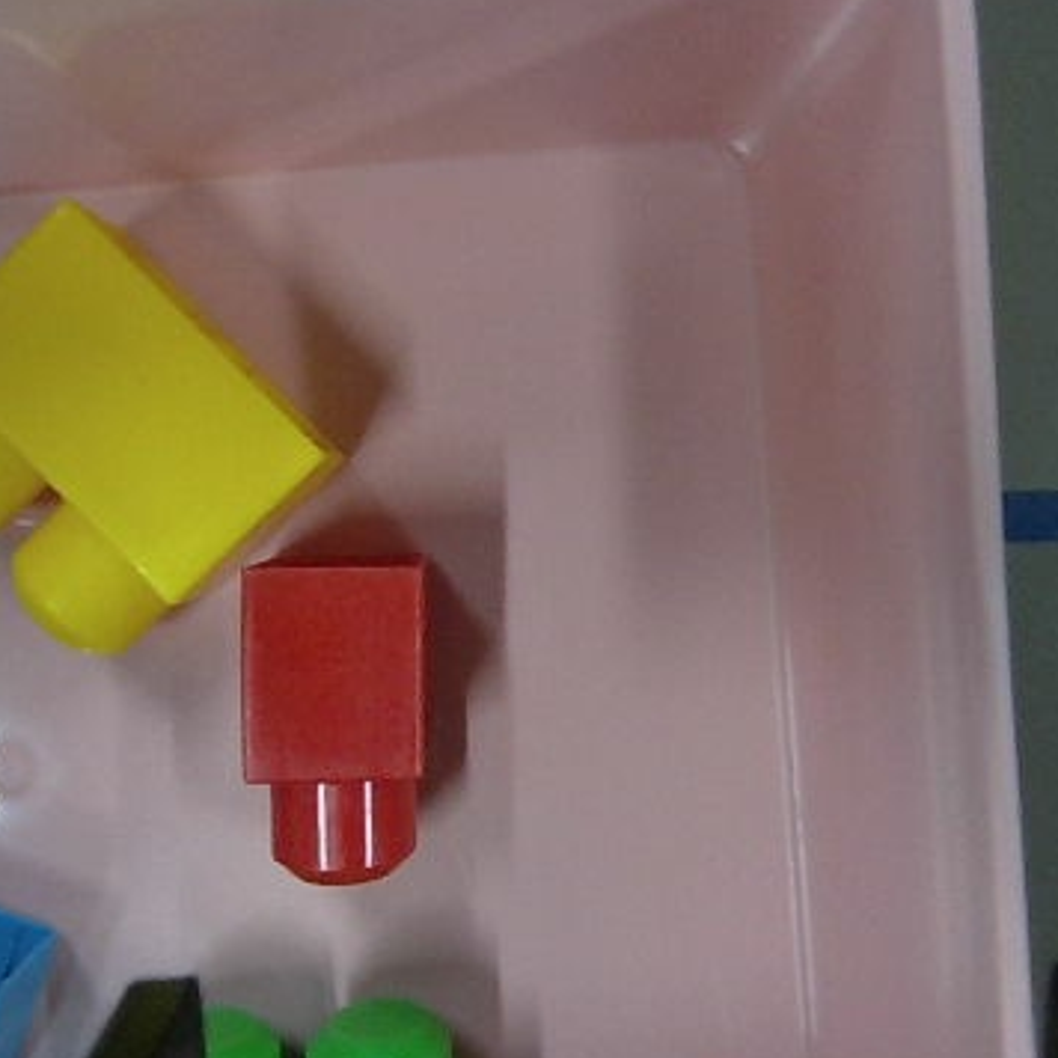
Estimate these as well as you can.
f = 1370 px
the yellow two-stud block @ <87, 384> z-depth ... 24 centimeters.
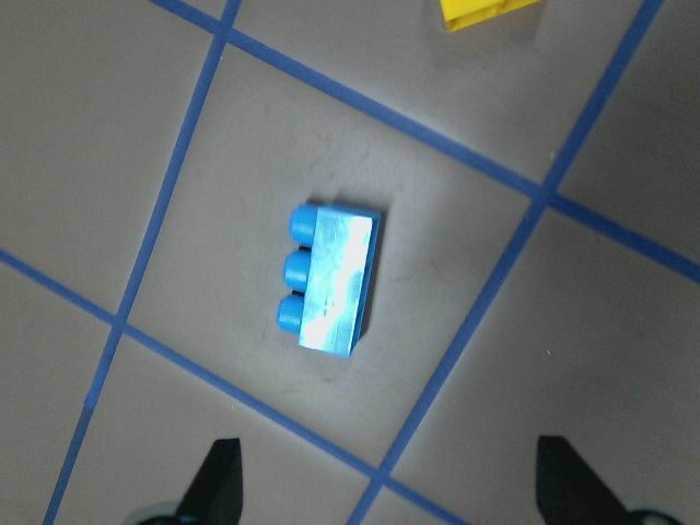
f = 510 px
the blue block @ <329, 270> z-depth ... 32 centimeters.
